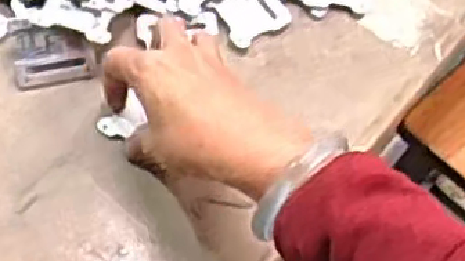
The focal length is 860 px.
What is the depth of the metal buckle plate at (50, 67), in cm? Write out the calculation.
Edges: (13, 77), (95, 61)
Actual size ≈ 5.3 cm
Size in the image = √((95 - 13)² + (77 - 61)²) = 84 px
Depth = focal length × actual size / size in the image = 860 × 5.3 / 84 = 54.3 cm
